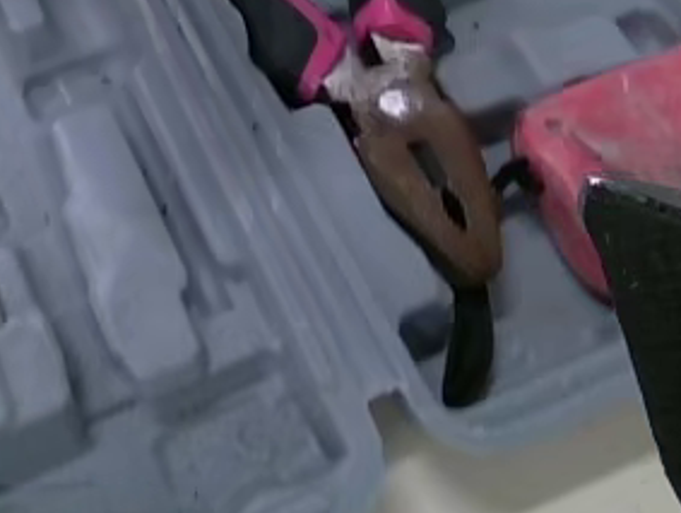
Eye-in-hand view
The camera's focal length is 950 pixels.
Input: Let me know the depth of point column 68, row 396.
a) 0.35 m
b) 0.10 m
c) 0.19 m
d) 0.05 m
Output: c) 0.19 m
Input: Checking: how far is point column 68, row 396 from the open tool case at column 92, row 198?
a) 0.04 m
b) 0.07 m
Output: a) 0.04 m
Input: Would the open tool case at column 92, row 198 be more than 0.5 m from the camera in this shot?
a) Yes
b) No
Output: b) No
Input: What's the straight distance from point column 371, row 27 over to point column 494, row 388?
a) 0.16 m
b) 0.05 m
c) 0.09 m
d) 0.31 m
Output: c) 0.09 m
